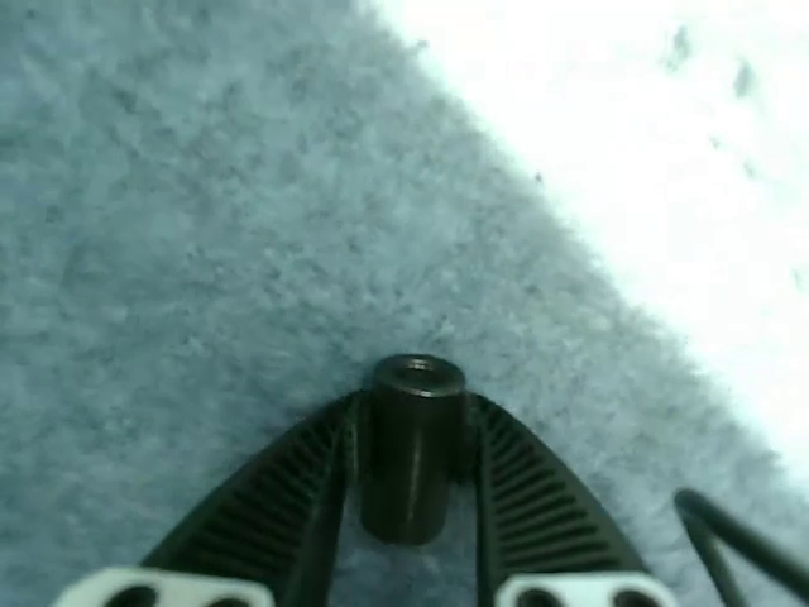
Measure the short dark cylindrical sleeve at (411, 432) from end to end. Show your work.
Physical size ≈ 3.6 cm
Edge pixels: (399, 544), (420, 357)
Size in the image = √((420 − 399)² + (544 − 357)²) = 188 px
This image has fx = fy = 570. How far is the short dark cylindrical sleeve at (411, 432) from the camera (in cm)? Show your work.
Depth = focal length × physical size / size in the image = 570 × 3.6 / 188 = 10.9 cm
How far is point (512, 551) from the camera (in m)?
0.082
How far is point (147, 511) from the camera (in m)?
0.122
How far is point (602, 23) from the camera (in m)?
0.091
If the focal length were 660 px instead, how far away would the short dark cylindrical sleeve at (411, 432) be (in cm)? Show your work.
Depth = focal length × physical size / size in the image = 660 × 3.6 / 188 = 12.6 cm
